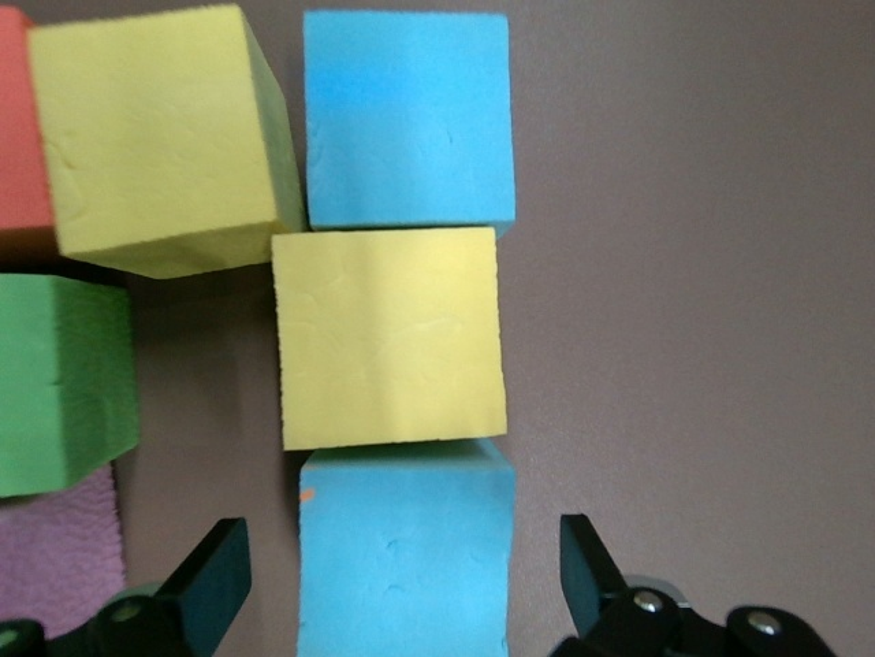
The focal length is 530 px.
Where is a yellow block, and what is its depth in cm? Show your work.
Position in the image: (387, 314)
Opposite edges: (281, 342), (498, 330)
Size in pixels = √((498 - 281)² + (342 - 330)²) = 217 px
Actual size ≈ 6.0 cm
Distance = focal length × actual size / size in pixels = 530 × 6.0 / 217 = 14.7 cm
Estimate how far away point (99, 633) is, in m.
0.096
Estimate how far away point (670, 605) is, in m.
0.102
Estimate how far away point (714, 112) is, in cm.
22.1
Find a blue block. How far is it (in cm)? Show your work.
Position in the image: (408, 89)
Opposite edges: (306, 123), (510, 123)
Size in pixels = 510 - 306 = 204 px
Actual size ≈ 5.8 cm
Distance = focal length × actual size / size in pixels = 530 × 5.8 / 204 = 15.1 cm
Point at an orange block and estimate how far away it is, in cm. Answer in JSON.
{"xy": [25, 204], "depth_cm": 14.1}
